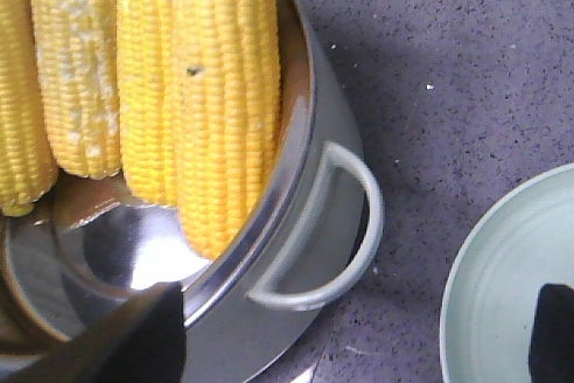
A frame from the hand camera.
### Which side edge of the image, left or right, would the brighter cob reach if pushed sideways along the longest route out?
Right.

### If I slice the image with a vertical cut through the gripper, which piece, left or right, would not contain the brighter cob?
Right.

